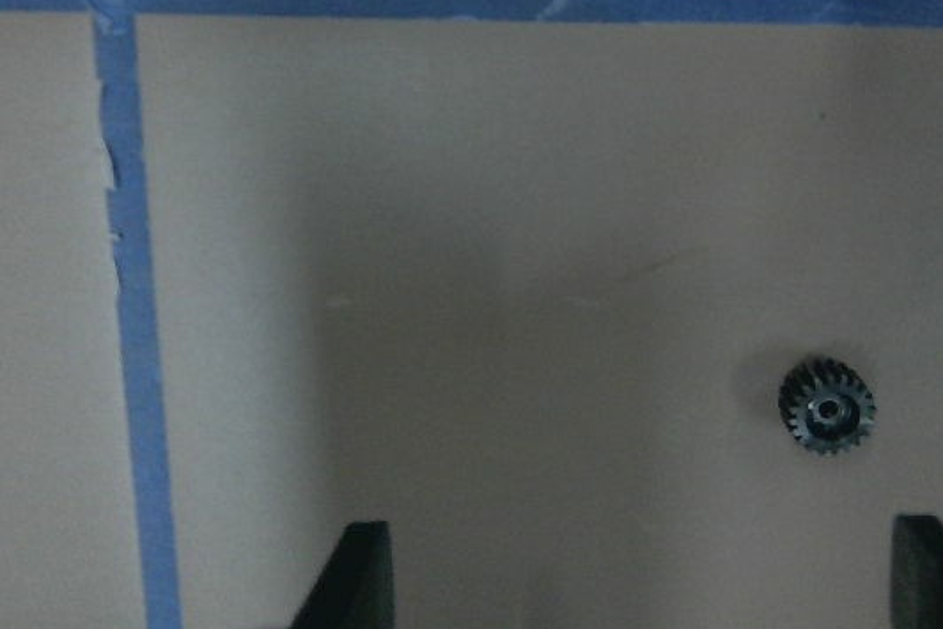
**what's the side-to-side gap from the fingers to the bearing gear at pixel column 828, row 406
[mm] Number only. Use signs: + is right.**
+48

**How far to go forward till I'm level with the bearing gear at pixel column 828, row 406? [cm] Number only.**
3.5

